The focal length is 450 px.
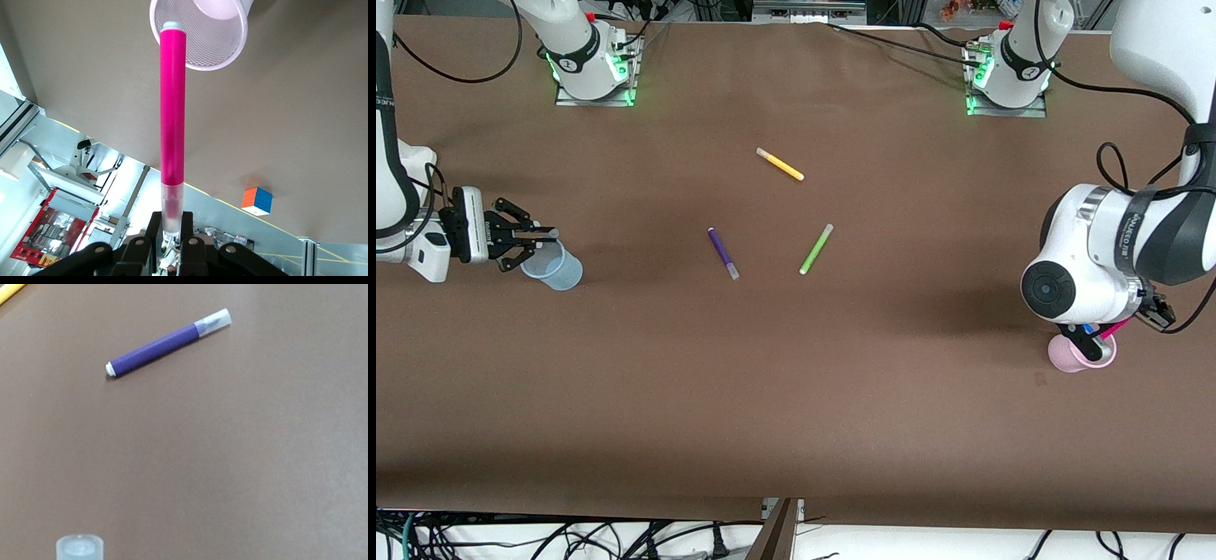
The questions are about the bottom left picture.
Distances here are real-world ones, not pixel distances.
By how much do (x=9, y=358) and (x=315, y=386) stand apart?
32.1cm

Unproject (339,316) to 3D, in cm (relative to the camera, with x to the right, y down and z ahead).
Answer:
(14.1, -9.6, 44.6)

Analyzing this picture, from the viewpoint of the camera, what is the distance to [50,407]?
0.438m

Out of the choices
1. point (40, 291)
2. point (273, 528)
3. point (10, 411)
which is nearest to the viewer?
point (273, 528)

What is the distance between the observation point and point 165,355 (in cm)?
45.4

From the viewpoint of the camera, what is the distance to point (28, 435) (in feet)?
1.382

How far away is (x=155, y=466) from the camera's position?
37.9cm

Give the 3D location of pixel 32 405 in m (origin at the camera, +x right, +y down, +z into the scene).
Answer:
(-0.153, -0.017, 0.444)

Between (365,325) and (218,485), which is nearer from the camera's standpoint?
(218,485)

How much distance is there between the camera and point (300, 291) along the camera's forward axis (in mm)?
475

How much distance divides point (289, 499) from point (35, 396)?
0.875 ft

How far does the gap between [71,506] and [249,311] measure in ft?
0.856

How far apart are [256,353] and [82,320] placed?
0.204m

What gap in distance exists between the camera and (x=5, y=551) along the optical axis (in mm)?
351

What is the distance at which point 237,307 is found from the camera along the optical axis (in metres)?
0.476

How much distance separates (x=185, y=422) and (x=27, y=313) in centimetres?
27.0

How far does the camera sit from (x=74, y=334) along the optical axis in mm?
497

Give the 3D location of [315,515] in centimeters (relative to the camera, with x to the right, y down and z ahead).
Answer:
(9.2, 6.7, 33.5)

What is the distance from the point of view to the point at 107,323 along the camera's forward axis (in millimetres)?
499

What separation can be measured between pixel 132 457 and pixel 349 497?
17.1cm

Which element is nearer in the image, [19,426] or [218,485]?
[218,485]

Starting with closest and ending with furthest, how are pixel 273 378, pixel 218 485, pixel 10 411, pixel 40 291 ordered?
pixel 218 485 < pixel 273 378 < pixel 10 411 < pixel 40 291

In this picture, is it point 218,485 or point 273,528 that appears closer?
point 273,528
